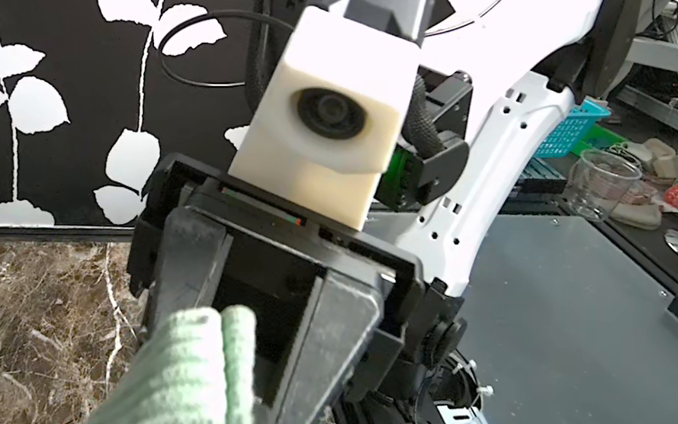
Which is nearest the camera out of the surface at column 422, row 180 and the surface at column 50, row 172? the surface at column 422, row 180
How far off is the surface at column 1, row 323 from whoever took this picture? approximately 51.5 centimeters
Camera-to-surface at column 81, row 35 range? approximately 58.4 centimeters
Compute the depth of the surface at column 88, row 27 in camera coordinates. approximately 58.2 centimeters
Depth estimate for the surface at column 112, row 239, please. approximately 68.8 centimeters
